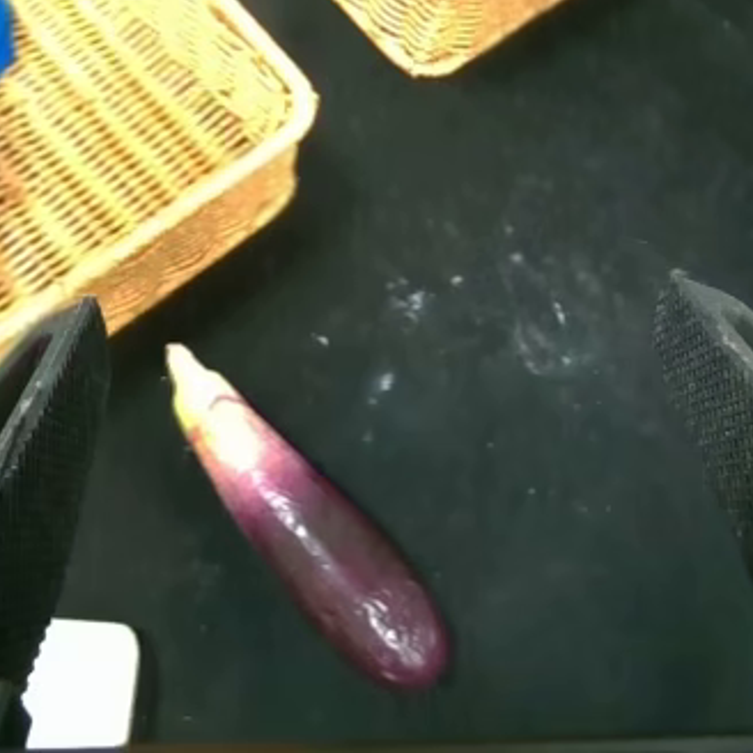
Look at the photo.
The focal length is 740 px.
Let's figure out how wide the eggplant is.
Close to 0.039 m.
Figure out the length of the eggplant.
It measures roughly 0.163 m.
